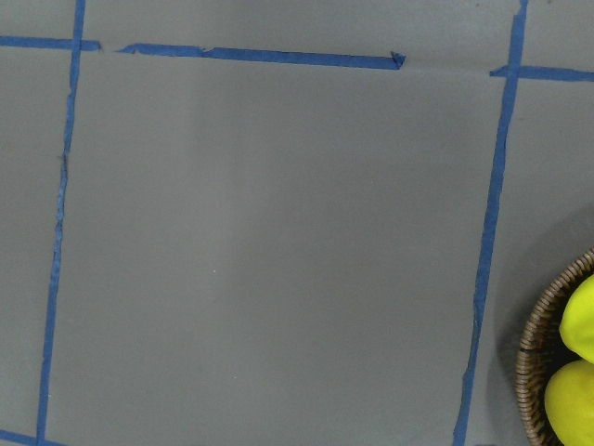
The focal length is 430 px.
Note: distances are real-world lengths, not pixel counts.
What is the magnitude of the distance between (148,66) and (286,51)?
5.16 inches

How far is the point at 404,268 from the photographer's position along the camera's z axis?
1.202ft

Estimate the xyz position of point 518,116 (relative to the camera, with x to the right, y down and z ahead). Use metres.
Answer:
(0.178, -0.085, 0.347)

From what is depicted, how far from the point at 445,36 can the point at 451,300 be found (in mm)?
219

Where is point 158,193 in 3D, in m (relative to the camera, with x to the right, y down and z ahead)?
(-0.131, -0.026, 0.402)

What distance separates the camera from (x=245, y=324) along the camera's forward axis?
392 millimetres

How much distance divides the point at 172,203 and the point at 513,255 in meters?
0.30

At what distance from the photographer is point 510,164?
35.0 cm

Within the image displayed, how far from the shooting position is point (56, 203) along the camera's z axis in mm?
420

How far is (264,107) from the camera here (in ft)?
1.25

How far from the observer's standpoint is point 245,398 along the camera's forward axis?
39.5 cm

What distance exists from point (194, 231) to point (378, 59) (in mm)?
223

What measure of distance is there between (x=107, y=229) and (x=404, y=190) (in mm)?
279

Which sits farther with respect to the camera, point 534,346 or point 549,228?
point 549,228

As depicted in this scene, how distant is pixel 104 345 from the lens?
41.7 centimetres

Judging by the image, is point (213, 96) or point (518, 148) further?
point (213, 96)

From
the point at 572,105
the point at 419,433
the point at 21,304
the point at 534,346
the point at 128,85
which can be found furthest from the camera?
the point at 21,304

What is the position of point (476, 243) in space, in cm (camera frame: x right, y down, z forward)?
(14.8, 1.8, 35.6)

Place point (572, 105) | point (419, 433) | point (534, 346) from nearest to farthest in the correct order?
point (534, 346) → point (572, 105) → point (419, 433)

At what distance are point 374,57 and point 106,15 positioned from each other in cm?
25.5

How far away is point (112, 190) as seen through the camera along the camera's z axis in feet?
1.34

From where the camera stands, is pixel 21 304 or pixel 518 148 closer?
pixel 518 148

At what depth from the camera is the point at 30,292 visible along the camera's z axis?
16.86 inches
